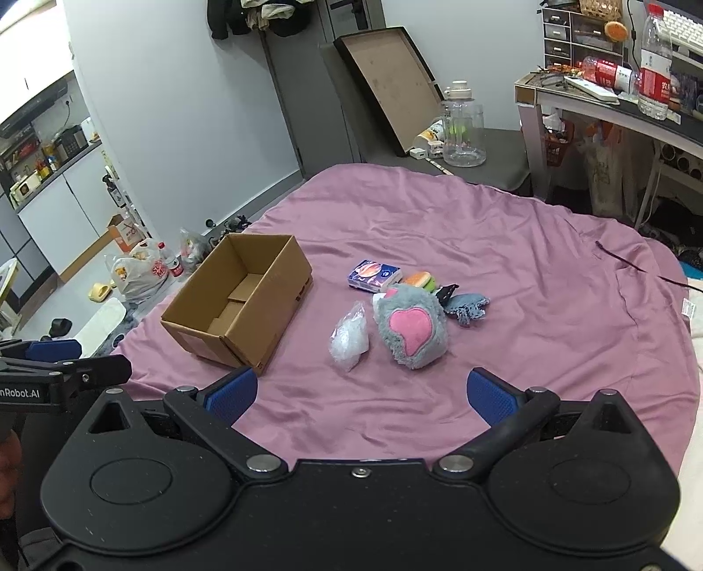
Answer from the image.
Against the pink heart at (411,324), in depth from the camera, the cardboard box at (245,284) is farther.
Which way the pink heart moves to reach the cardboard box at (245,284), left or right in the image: left.
